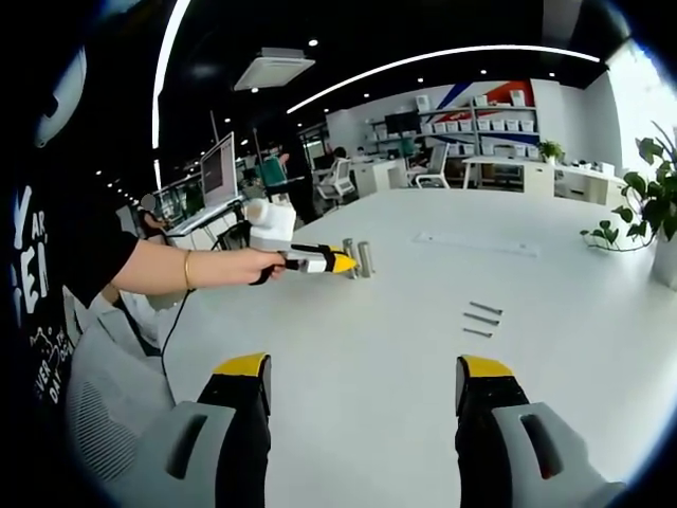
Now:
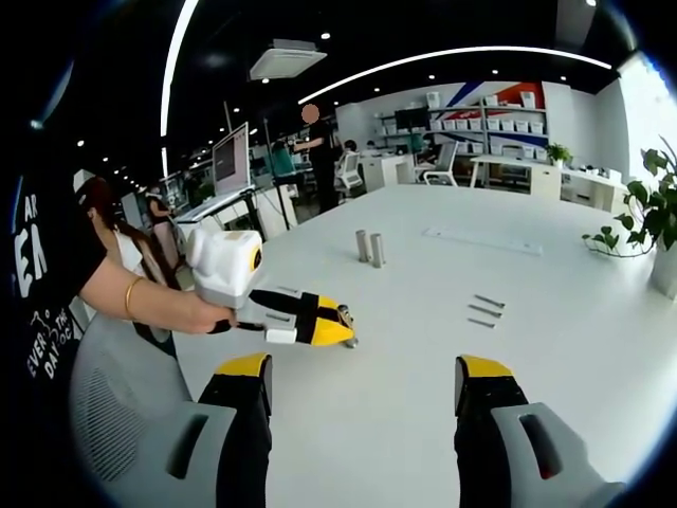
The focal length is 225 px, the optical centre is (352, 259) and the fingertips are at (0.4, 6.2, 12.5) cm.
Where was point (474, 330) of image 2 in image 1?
[471, 340]
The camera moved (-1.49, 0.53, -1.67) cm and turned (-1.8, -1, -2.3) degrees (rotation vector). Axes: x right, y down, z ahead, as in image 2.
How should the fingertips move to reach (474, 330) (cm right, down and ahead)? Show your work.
In image 1: (471, 340)
Lens distortion: too large to triangulate
Estimated depth ≈ 25.1 cm
Right of the camera ≈ 15.9 cm
Down from the camera ≈ 9.3 cm
Offset = (right, down, depth) - fingertips = (15.9, 9.3, 25.1) - (0.4, 6.2, 12.5) = (15.5, 3.1, 12.6) cm
Between the fingers? no
